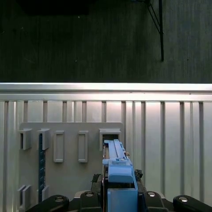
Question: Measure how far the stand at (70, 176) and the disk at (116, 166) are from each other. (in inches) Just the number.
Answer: 9.1

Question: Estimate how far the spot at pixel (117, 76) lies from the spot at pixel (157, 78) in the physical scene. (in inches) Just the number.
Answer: 10.7

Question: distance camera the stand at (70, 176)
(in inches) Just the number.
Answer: 13.3

